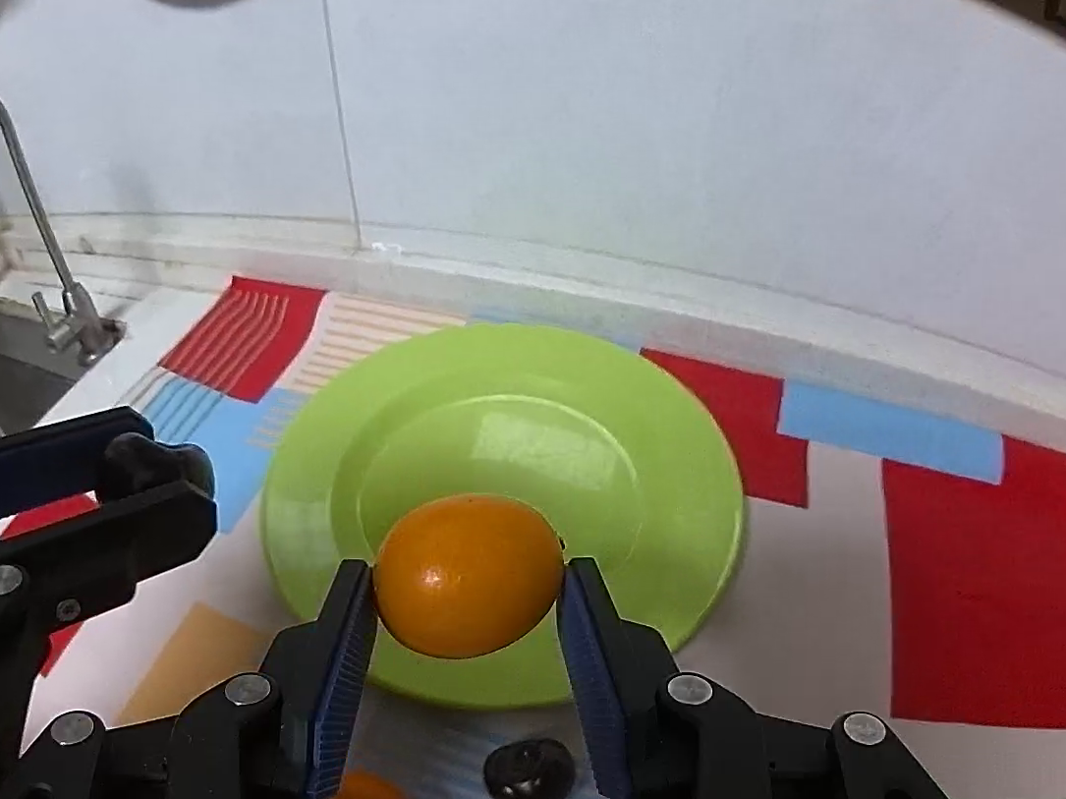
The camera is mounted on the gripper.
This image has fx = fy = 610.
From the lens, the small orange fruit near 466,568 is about 4 in away.
